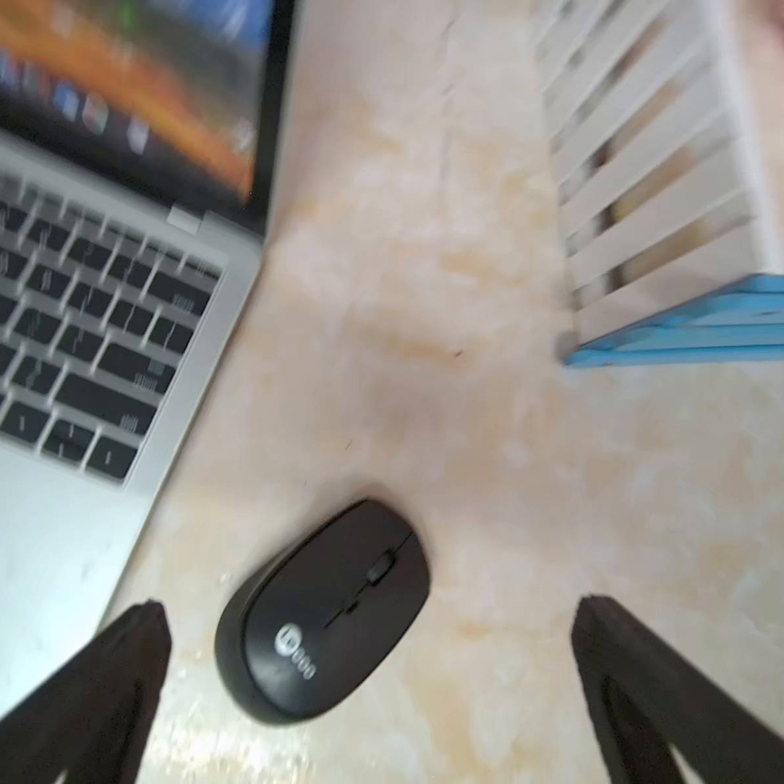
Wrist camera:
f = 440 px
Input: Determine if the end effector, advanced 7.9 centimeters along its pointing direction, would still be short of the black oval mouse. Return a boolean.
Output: false
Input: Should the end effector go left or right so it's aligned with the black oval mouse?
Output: left
